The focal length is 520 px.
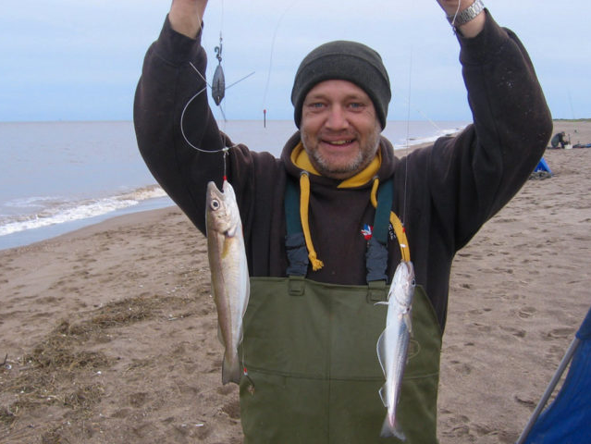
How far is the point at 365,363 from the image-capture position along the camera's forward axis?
86.7 inches

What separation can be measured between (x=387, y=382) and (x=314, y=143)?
119 centimetres

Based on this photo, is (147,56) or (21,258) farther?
(21,258)

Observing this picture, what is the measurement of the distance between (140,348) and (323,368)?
426 cm

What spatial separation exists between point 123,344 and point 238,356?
4268 millimetres

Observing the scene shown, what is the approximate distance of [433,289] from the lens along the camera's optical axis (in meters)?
2.51

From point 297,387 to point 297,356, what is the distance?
13 cm

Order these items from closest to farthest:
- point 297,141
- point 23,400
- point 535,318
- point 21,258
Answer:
point 297,141, point 23,400, point 535,318, point 21,258

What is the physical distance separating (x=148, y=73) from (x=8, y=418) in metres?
3.78

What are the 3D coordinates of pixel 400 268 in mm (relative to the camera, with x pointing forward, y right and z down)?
(2092, 422, 189)

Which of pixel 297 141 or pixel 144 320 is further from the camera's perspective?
pixel 144 320

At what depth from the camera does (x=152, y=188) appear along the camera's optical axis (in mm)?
23883

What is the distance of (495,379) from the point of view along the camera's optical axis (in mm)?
4811

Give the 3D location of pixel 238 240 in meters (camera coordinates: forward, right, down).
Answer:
(2.17, -0.24, 0.08)

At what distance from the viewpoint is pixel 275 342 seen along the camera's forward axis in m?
2.27

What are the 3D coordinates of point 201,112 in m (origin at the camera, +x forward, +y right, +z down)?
(2.43, -0.44, -0.51)

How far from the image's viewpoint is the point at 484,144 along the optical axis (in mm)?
2308

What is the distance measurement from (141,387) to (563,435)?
382cm

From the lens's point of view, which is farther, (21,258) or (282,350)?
(21,258)

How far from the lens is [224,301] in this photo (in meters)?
2.17

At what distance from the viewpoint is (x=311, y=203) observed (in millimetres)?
2522

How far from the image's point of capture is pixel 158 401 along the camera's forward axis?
4794 millimetres

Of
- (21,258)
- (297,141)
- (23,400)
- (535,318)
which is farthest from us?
(21,258)
